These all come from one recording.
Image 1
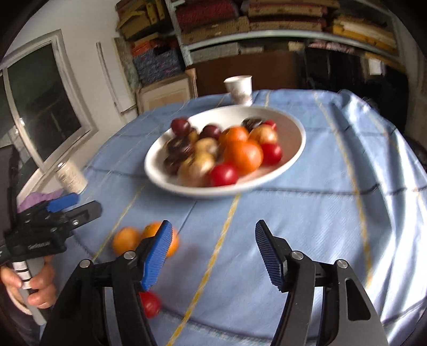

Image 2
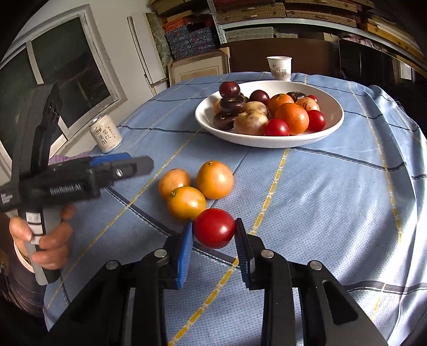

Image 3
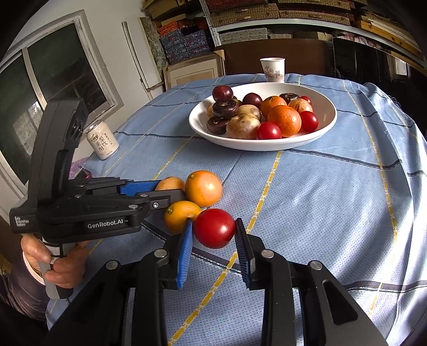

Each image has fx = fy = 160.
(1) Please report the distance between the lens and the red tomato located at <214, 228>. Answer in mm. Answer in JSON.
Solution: {"answer_mm": 105}
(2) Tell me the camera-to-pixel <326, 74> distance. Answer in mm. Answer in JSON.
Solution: {"answer_mm": 781}
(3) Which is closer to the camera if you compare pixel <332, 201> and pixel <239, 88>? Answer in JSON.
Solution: {"answer": "pixel <332, 201>"}
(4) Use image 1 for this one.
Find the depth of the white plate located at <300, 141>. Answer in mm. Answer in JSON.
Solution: {"answer_mm": 196}
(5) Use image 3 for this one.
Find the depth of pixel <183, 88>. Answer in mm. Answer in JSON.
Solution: {"answer_mm": 603}
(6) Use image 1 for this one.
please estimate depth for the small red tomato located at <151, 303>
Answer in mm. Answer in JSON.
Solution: {"answer_mm": 105}
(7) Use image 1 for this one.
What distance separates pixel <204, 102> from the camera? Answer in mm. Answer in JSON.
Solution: {"answer_mm": 526}
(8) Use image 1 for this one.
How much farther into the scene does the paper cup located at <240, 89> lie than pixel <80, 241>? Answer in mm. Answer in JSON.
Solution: {"answer_mm": 182}
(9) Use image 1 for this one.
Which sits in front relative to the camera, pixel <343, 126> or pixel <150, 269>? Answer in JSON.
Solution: {"answer": "pixel <150, 269>"}
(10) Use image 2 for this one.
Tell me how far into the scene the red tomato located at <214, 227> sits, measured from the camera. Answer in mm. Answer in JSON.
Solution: {"answer_mm": 106}
